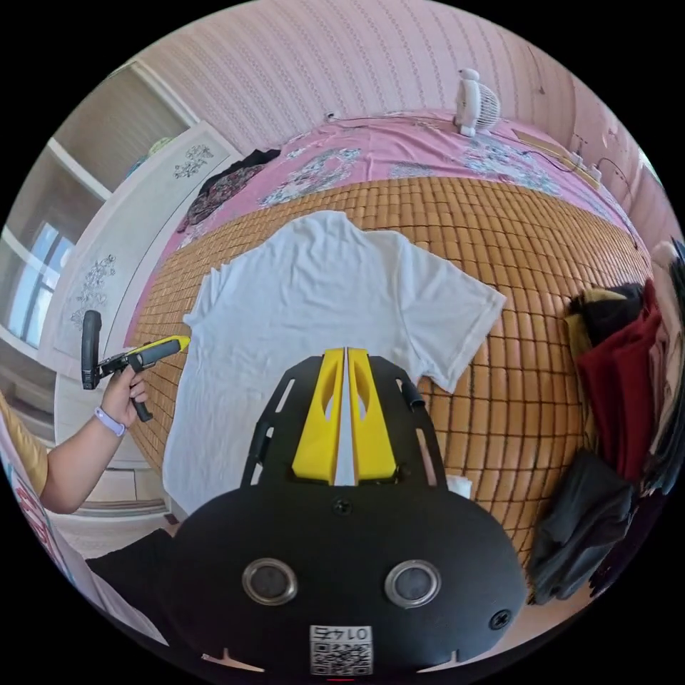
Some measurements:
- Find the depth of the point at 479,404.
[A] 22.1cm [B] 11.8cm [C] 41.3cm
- A
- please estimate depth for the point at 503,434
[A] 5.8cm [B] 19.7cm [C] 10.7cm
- B
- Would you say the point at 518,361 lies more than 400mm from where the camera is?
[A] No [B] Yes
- A
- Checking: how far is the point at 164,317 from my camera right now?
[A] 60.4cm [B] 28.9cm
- A
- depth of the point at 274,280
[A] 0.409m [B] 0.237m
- A
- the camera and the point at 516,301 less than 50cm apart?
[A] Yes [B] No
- A
